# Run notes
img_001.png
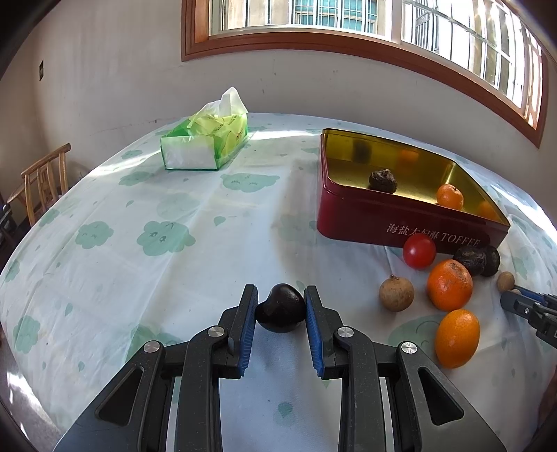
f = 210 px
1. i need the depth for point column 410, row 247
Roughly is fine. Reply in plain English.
Point column 410, row 247 appears at a camera distance of 150 mm.
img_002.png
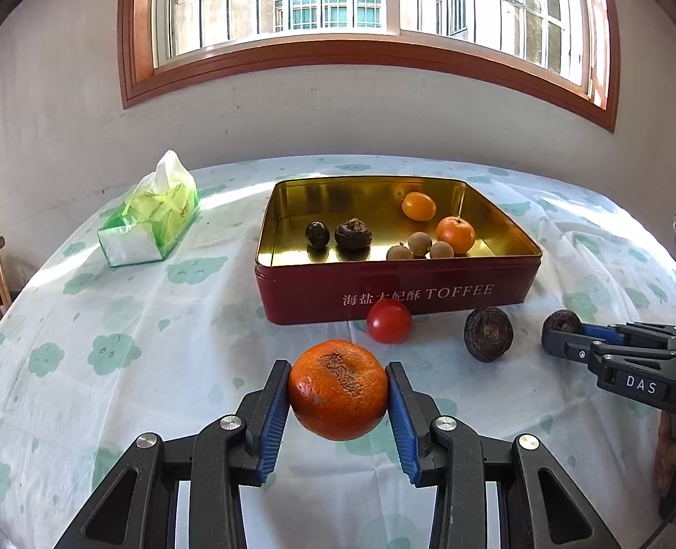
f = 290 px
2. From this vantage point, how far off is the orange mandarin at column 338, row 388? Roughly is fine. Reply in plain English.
The range from the camera to the orange mandarin at column 338, row 388 is 95 mm.
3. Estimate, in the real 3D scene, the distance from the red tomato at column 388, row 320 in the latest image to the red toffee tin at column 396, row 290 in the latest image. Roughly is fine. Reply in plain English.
The 3D distance between the red tomato at column 388, row 320 in the latest image and the red toffee tin at column 396, row 290 in the latest image comes to 26 mm.
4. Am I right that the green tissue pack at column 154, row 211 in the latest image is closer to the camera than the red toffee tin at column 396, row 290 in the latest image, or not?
Nope
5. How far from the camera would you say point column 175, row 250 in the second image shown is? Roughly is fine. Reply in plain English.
The depth of point column 175, row 250 in the second image shown is 296 mm.
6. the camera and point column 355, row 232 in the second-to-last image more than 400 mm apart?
Nope
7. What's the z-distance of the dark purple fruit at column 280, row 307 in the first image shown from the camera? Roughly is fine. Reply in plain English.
The distance from the camera to the dark purple fruit at column 280, row 307 in the first image shown is 105 mm.
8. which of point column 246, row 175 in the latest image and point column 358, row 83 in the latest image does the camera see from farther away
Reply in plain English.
Between point column 246, row 175 in the latest image and point column 358, row 83 in the latest image, the greater distance from the camera belongs to point column 358, row 83 in the latest image.
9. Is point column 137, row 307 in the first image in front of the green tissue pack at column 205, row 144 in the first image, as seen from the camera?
Yep
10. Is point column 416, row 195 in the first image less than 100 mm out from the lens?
Nope
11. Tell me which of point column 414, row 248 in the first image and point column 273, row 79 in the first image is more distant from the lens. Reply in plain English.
Of point column 414, row 248 in the first image and point column 273, row 79 in the first image, the camera is farther from point column 273, row 79 in the first image.
